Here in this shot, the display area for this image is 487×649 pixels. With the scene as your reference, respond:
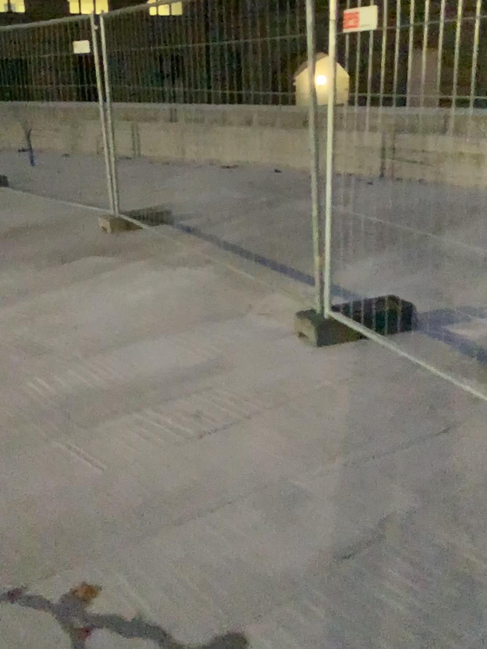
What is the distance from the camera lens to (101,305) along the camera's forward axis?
4.82 m

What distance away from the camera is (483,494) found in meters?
2.70

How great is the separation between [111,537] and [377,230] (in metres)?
1.92

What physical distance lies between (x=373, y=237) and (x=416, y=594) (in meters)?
1.89

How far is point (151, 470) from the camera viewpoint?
9.70 ft

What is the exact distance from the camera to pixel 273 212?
4.56 metres

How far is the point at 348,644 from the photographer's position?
6.74 ft

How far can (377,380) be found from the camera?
369 centimetres

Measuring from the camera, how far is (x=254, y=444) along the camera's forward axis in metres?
3.13

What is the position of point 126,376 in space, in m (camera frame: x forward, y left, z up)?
(3.81, 0.59, -0.26)

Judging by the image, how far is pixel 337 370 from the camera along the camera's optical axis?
3828 millimetres

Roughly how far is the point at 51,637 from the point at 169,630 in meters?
0.32

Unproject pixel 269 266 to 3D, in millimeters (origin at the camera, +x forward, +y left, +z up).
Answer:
(4756, -165, 370)

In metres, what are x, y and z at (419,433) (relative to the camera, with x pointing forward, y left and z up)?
(3.15, -0.73, -0.45)

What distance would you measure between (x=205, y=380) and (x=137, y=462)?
0.82 metres

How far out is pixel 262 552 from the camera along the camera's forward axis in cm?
245
